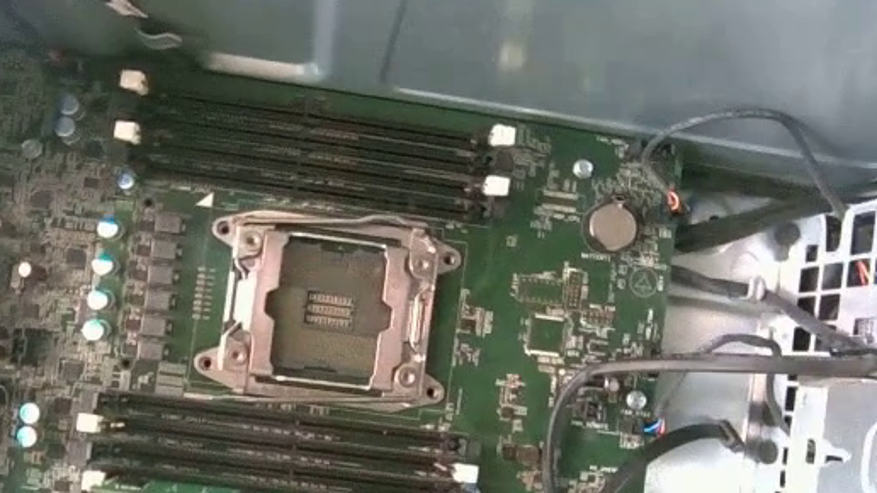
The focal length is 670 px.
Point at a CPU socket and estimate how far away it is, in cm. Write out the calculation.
Location: (332, 294)
Endpoints: (228, 294), (430, 320)
Span in the image = √((430 - 228)² + (320 - 294)²) = 204 px
Actual span ≈ 8.4 cm
Distance from the camera = focal length · actual span / span in the image = 670 · 8.4 / 204 = 27.6 cm
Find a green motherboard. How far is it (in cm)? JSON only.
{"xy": [143, 402], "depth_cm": 27.1}
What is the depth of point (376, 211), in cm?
28.0
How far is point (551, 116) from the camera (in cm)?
27.9
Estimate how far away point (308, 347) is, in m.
0.276
